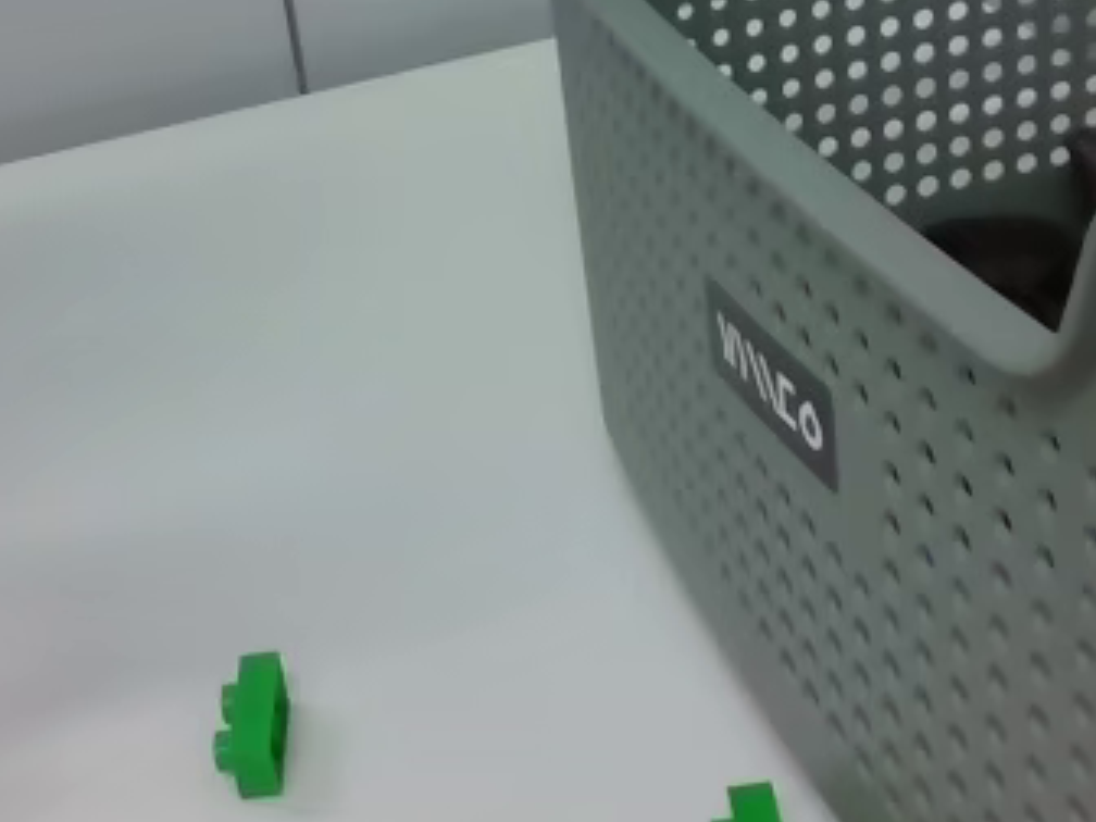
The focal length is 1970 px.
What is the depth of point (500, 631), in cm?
47.2
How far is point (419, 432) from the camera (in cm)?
55.0
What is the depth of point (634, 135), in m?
0.418
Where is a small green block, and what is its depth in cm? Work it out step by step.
Pixel: (256, 699)
Edge pixels: (251, 657), (251, 797)
Size in pixels = 797 - 657 = 140 px
Real size ≈ 3.2 cm
Distance = focal length × real size / size in pixels = 1970 × 3.2 / 140 = 45.0 cm
